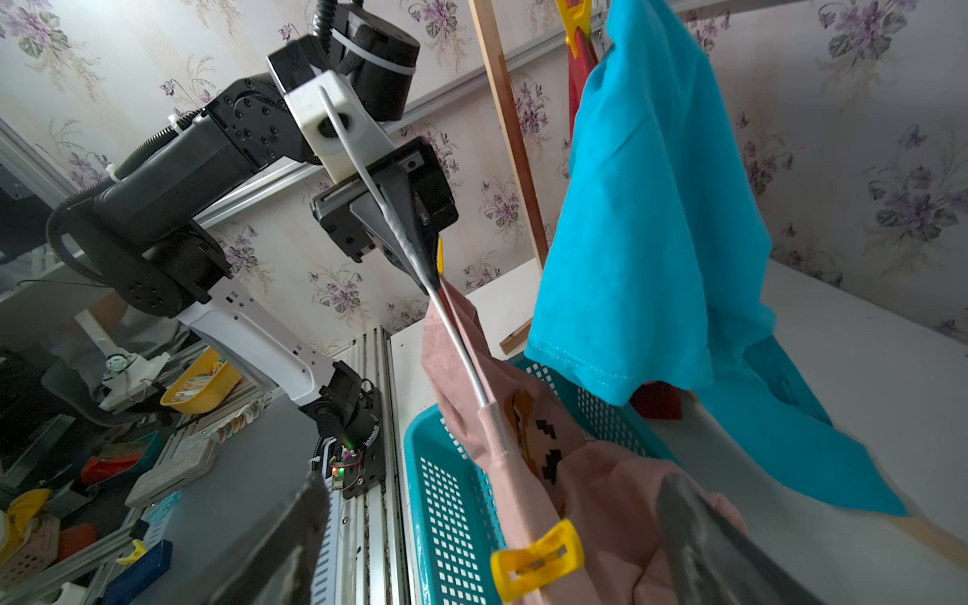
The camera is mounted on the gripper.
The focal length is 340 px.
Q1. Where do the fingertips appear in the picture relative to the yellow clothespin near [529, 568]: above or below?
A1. In the picture, the fingertips are above the yellow clothespin near [529, 568].

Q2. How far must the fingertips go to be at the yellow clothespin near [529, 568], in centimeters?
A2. That's about 4.9 centimeters.

